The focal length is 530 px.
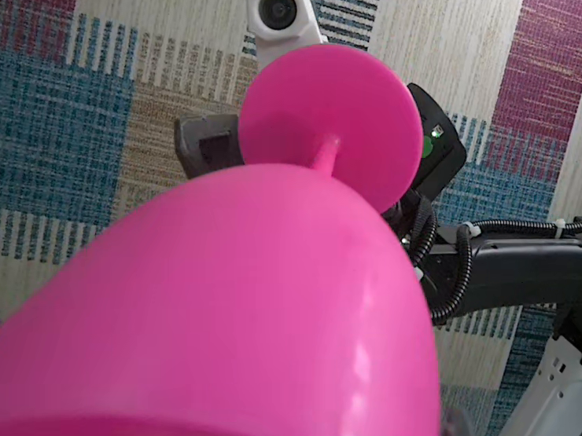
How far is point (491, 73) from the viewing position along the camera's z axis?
2.294 ft

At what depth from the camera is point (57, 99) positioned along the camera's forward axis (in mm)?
764

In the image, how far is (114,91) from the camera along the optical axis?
2.475 ft

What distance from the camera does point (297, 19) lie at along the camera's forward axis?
12.32 inches

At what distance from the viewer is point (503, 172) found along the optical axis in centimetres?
74.2

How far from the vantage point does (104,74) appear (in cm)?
74.9

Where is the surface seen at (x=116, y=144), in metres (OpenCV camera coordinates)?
(-0.216, -0.097, 0.775)

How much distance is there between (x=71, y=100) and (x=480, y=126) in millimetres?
539

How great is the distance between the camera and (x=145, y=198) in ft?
2.599

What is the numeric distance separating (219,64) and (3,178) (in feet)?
0.990

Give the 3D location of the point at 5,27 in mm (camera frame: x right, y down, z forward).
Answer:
(-336, -226, 744)

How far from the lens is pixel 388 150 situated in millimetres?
164

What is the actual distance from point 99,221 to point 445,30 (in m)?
0.525

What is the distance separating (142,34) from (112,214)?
0.230 meters

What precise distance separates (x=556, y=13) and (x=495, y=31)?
9.6cm

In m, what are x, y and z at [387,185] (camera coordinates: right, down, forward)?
(0.030, -0.010, 0.166)

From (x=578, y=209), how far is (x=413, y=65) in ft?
1.123

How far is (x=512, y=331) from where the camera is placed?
823 mm
